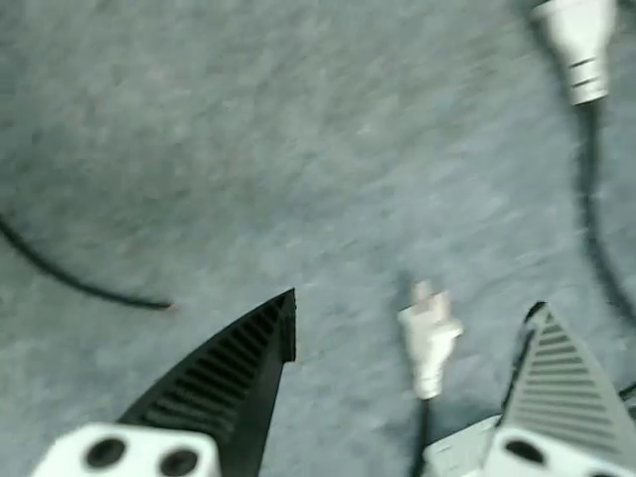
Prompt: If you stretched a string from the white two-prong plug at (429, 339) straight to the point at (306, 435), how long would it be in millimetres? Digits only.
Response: 85

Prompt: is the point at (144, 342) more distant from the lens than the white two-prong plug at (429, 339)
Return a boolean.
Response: true

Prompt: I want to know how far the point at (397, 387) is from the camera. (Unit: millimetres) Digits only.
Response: 210

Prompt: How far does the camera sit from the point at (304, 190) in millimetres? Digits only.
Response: 194

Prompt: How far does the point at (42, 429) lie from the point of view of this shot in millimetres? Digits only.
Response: 243

